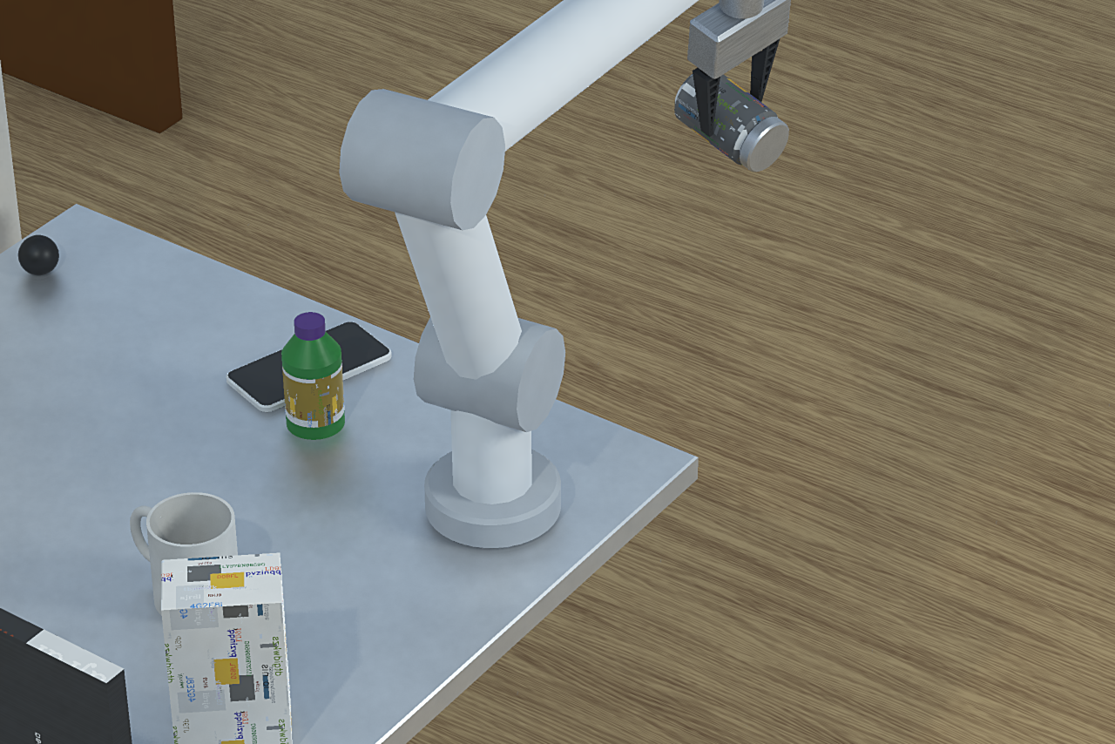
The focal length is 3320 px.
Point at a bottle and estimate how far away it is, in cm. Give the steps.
Location: (313, 380)
Opposite edges: (308, 312), (316, 439)
Size in the image = sqrt((316 - 308)**2 + (439 - 312)**2) = 127 px
Actual size ~ 13.0 cm
Depth = focal length * actual size / size in the image = 3320 * 13.0 / 127 = 339.8 cm
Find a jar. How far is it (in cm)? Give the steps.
Location: (736, 125)
Opposite edges: (712, 144), (750, 94)
Size in the image = sqrt((750 - 712)**2 + (144 - 94)**2) = 63 px
Actual size ~ 6.5 cm
Depth = focal length * actual size / size in the image = 3320 * 6.5 / 63 = 342.5 cm
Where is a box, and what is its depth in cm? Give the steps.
Location: (226, 650)
Opposite edges: (166, 656), (286, 647)
Size in the image = sqrt((286 - 166)**2 + (656 - 647)**2) = 120 px
Actual size ~ 10.1 cm
Depth = focal length * actual size / size in the image = 3320 * 10.1 / 120 = 279.4 cm
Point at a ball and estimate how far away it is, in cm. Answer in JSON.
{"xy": [38, 254], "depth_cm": 346.3}
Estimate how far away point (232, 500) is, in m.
3.173
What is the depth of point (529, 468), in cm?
311.5
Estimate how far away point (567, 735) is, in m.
4.241
